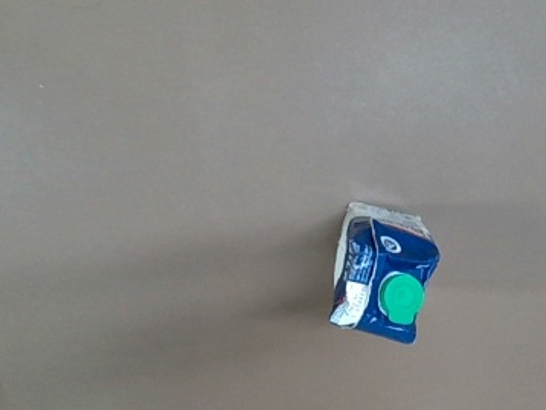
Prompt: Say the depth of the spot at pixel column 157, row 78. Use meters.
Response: The camera is 0.623 m from the spot at pixel column 157, row 78.

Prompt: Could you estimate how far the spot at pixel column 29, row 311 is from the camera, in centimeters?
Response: Somewhere near 66.5 cm.

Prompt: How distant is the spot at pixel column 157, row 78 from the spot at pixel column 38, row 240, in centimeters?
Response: approx 21.5 cm

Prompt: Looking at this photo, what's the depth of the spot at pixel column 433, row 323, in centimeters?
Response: 61.3 cm, roughly.

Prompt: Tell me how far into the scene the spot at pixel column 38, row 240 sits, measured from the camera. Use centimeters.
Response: The depth is 65.6 cm.

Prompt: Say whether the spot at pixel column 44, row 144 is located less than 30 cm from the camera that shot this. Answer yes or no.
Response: No.

